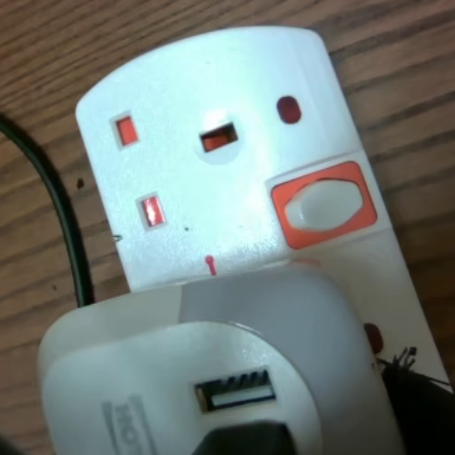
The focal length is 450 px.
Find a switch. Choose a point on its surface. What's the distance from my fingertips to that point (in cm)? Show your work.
Where the fingertips would meet: at (160, 388), depth ≈ 9.5 cm
Switch: at (323, 204), depth ≈ 10.2 cm
Ahead = object depth - fingertip depth = 10.2 - 9.5 = 0.7 cm
Right of the fingertips ≈ 3.7 cm
Down from the fingertips ≈ -3.9 cm
Distance = √(ahead² + right² + down²) = √(0.7² + 3.7² + (-3.9)²) = 5.4 cm
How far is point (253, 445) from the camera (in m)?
0.069
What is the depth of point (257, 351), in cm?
7.3
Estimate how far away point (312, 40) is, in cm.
10.5
